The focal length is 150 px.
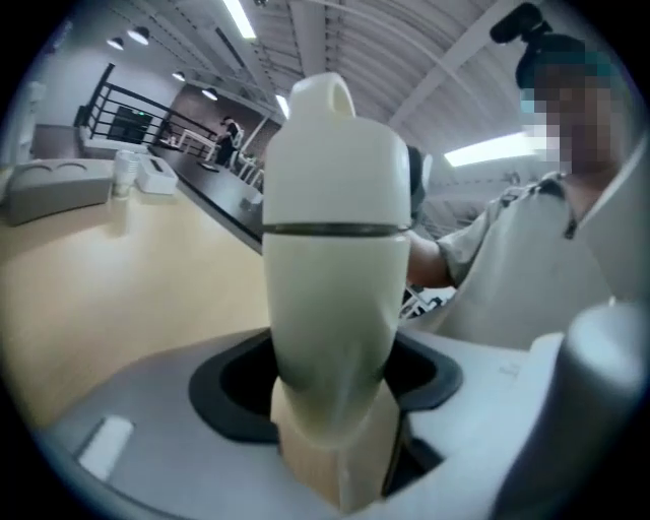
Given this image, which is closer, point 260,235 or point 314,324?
point 314,324

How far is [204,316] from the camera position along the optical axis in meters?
0.214

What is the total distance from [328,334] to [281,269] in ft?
0.116

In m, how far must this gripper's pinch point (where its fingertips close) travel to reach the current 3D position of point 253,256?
0.436

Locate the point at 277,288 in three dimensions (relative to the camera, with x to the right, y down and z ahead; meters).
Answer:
(-0.022, 0.017, 0.066)

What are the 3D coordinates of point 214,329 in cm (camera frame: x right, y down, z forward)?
(-19.0, 13.2, 21.0)

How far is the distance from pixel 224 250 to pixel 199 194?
1.328 ft

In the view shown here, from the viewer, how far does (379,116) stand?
2083 mm

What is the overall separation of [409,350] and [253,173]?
5041 mm

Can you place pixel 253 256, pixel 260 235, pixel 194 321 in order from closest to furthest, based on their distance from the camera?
pixel 194 321, pixel 253 256, pixel 260 235

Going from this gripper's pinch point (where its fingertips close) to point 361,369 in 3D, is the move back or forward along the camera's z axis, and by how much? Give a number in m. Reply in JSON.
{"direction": "back", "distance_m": 0.039}

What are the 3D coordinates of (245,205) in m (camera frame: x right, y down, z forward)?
(-0.453, -0.264, 0.779)

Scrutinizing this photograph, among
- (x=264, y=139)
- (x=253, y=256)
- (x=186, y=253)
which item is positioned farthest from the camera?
(x=264, y=139)

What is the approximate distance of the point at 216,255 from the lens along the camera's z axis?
0.354 metres

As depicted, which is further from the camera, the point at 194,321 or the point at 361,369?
the point at 194,321

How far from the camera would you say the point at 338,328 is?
0.203 feet

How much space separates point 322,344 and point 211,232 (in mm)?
503

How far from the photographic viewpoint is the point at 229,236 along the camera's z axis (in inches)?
18.10

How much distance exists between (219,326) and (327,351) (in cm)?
25.7

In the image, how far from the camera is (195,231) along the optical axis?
354 mm

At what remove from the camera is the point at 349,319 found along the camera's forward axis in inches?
2.41

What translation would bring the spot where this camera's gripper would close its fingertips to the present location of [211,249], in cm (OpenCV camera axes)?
(-31.6, -6.2, 24.6)

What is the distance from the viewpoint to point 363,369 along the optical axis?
72mm

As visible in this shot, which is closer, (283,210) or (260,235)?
(283,210)

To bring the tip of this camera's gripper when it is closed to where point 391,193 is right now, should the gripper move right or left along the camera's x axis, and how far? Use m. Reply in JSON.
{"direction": "right", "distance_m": 0.018}

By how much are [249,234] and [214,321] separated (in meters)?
0.447

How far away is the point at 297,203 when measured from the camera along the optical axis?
2.22 inches
